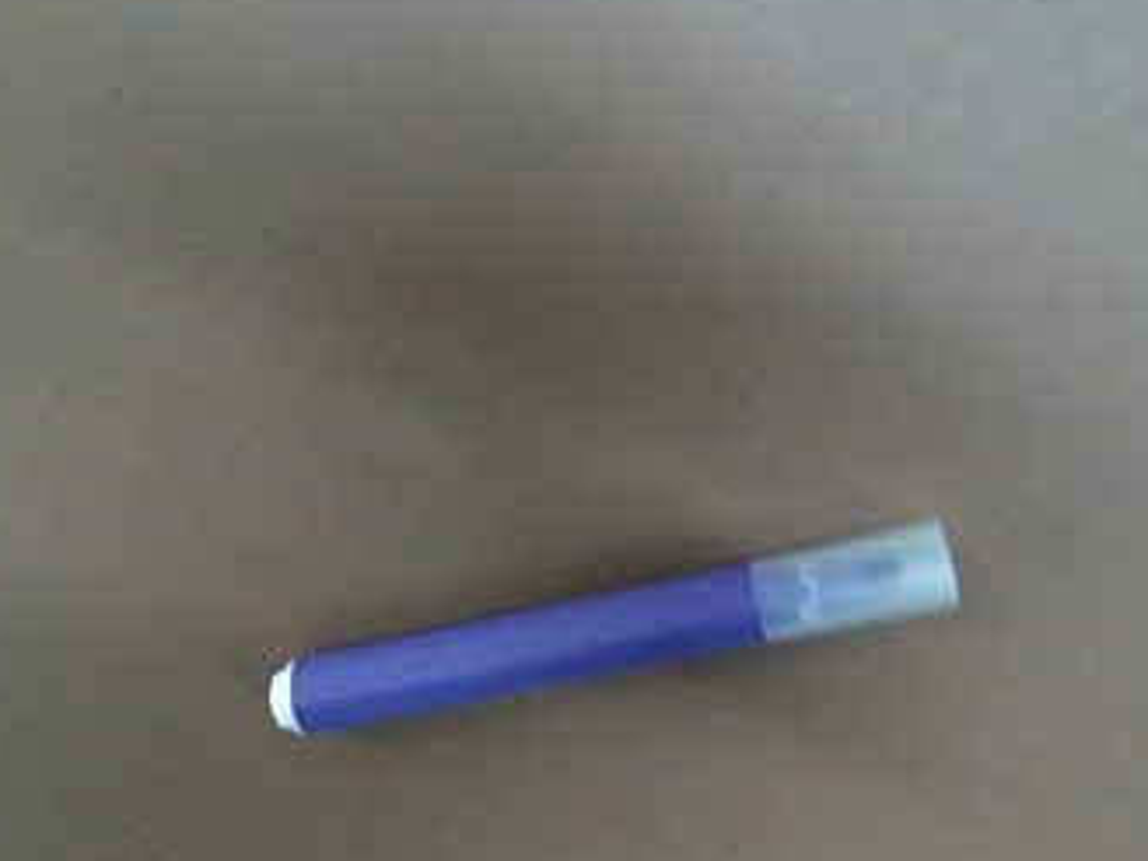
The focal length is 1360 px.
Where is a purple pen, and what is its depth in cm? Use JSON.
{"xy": [890, 575], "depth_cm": 24.7}
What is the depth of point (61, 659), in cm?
27.7
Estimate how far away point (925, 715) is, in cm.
26.0
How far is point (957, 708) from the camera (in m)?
0.258
